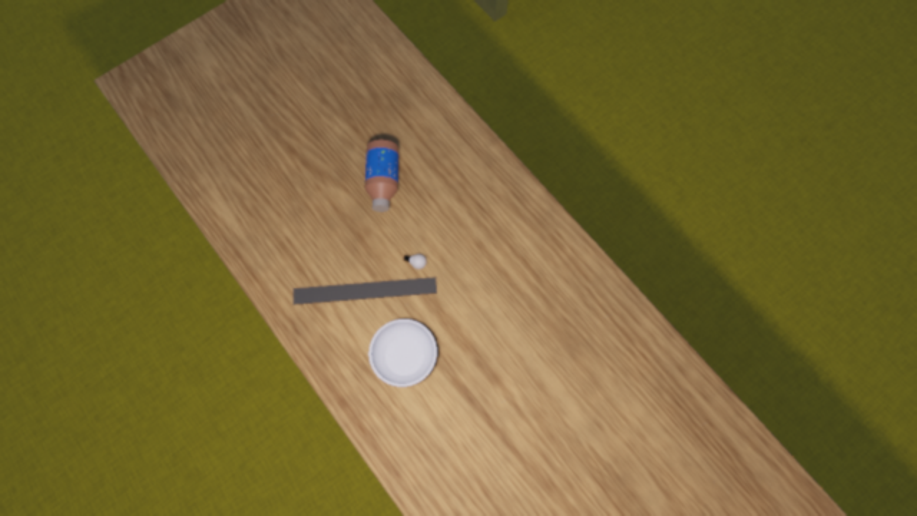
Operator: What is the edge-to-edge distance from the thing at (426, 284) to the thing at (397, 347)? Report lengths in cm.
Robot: 5.8 centimetres
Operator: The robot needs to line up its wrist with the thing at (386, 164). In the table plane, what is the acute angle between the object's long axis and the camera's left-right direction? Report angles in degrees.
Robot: 90°
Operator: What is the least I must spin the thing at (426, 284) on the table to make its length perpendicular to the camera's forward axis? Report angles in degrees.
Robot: 5°
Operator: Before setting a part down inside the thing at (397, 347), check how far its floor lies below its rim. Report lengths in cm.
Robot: 3.7 centimetres
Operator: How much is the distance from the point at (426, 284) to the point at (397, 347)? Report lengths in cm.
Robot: 12.0 centimetres
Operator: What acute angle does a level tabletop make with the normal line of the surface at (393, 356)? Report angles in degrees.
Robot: 88°
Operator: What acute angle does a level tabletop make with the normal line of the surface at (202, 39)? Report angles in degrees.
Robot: 90°
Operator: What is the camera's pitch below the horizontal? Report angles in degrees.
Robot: 71°
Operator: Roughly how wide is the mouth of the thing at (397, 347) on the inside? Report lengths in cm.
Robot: 10.2 centimetres
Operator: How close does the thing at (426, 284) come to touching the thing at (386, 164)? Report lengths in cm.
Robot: 12.6 centimetres
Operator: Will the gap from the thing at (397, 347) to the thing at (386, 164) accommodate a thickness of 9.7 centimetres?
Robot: yes
